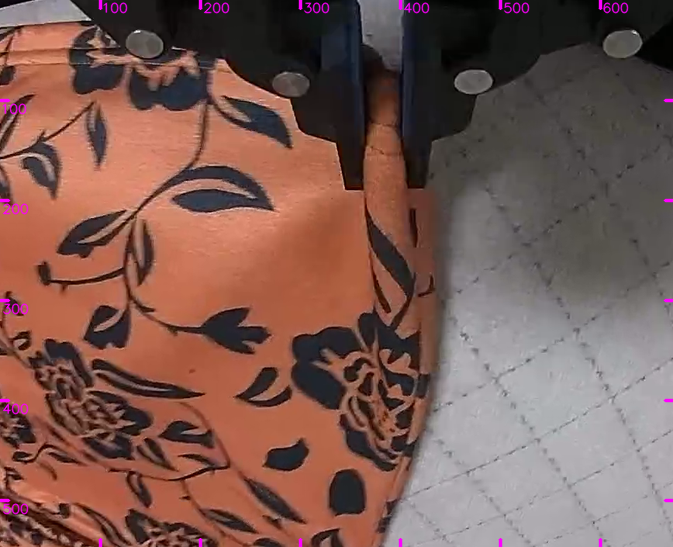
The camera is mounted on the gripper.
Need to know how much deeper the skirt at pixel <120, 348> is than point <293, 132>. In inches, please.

The skirt at pixel <120, 348> is 1.4 inches farther back.

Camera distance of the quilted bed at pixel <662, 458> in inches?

6.1 inches.

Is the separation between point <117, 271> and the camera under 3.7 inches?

No.

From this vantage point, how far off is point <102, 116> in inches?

Looks like 5.5 inches.

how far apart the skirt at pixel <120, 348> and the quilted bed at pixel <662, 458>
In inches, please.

It comes to 8.8 inches.

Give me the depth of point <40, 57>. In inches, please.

Around 5.7 inches.

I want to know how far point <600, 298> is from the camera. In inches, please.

Somewhere near 5.4 inches.

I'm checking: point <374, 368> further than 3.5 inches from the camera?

Yes.

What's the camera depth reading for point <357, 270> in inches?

Around 5.6 inches.

